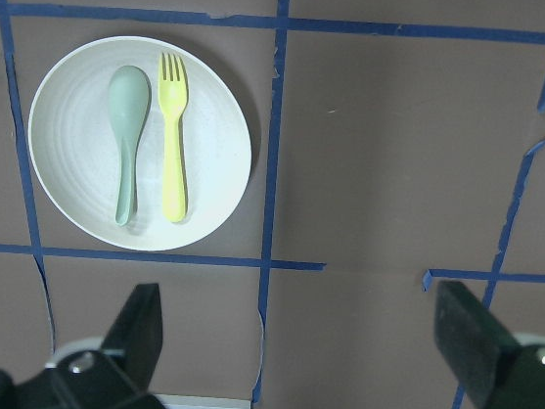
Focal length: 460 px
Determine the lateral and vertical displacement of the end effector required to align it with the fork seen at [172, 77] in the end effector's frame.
Left by 0.097 m; up by 0.077 m
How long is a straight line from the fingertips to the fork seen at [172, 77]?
About 0.286 m
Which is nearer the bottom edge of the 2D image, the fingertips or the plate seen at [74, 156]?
The fingertips
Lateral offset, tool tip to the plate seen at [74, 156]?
Left by 0.195 m
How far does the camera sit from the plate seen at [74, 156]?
About 0.430 m
